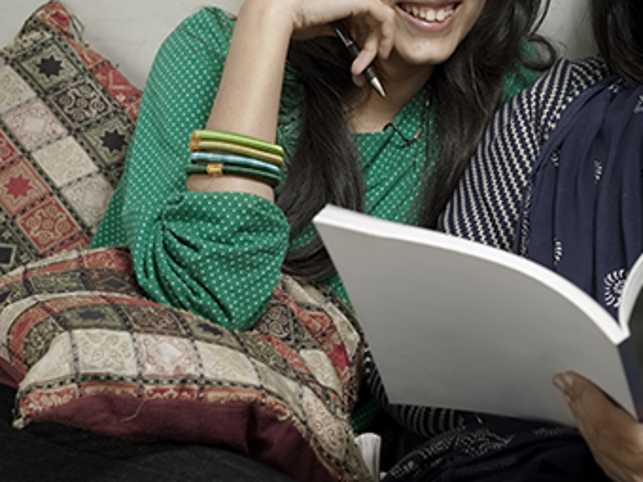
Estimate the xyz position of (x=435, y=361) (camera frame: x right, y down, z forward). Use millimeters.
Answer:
(120, 126, 1234)

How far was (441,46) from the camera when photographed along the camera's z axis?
1622 millimetres

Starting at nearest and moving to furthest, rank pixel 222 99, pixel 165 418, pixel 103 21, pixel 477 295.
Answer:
pixel 477 295
pixel 165 418
pixel 222 99
pixel 103 21

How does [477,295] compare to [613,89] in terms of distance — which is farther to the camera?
[613,89]

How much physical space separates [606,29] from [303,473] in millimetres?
737

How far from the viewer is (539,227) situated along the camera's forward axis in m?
1.49

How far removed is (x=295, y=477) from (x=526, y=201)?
465 mm

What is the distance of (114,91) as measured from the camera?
198 cm

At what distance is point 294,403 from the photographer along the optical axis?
137 cm

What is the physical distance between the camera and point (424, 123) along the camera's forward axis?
1710 mm

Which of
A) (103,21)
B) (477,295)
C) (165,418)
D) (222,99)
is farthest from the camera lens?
(103,21)

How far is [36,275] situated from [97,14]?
80 centimetres

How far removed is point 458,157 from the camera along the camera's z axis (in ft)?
5.40

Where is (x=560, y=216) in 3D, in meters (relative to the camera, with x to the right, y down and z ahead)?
(0.30, -0.03, 1.48)

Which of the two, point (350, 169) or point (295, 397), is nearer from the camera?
point (295, 397)

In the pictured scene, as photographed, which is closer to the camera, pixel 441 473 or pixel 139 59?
pixel 441 473

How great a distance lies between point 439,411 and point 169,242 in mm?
401

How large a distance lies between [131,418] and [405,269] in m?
0.38

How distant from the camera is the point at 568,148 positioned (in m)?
1.53

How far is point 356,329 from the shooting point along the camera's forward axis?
1591 mm

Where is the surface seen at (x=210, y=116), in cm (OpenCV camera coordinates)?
(-14, -16, 155)

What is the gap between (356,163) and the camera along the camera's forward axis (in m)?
1.65

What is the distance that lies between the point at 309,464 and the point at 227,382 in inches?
6.2
